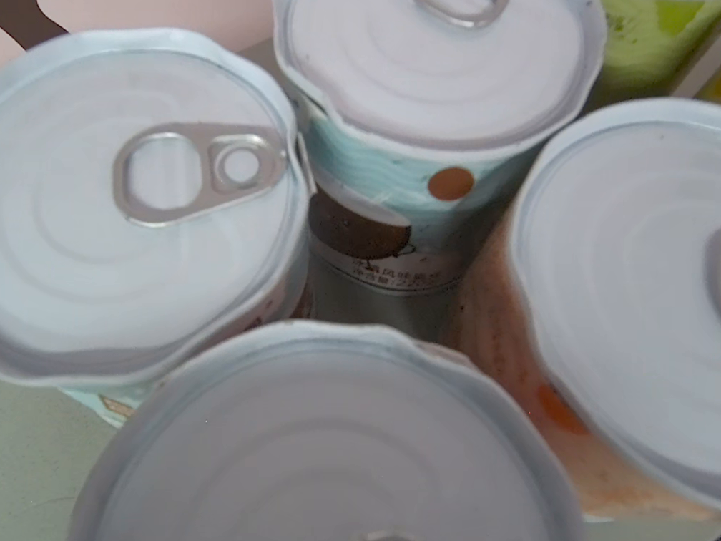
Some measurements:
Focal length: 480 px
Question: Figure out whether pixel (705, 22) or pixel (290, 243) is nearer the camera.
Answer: Pixel (290, 243).

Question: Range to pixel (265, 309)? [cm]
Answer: 8.5 centimetres.

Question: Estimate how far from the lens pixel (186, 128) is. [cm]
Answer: 9.6 centimetres.

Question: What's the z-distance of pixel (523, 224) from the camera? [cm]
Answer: 9.2 centimetres.

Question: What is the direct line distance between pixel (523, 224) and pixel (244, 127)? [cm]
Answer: 5.7 centimetres.

